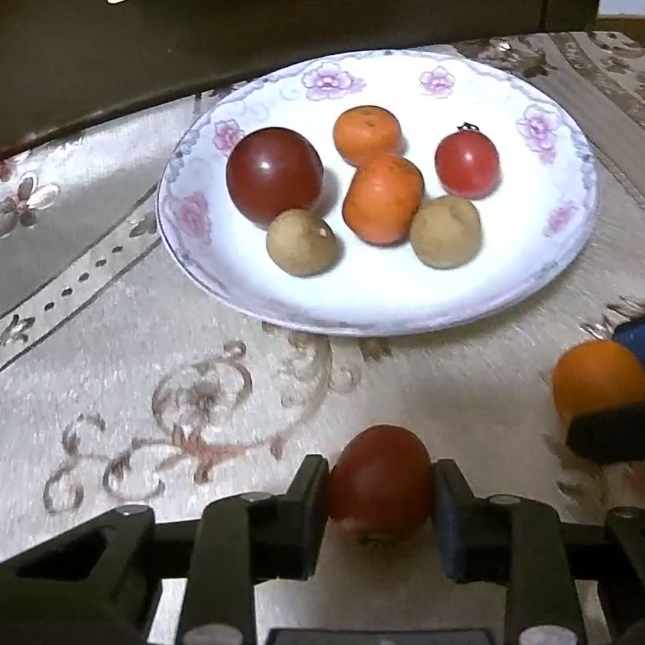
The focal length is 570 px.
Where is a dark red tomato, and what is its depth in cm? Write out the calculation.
Pixel: (380, 482)
Edge pixels: (380, 425), (380, 538)
Size in the image = 538 - 425 = 113 px
Real size ≈ 3.1 cm
Depth = focal length * real size / size in the image = 570 * 3.1 / 113 = 15.6 cm
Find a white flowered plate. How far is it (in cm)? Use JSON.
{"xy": [537, 220], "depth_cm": 22.3}
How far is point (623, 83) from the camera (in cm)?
31.7
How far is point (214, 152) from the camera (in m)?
0.25
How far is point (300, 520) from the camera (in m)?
0.11
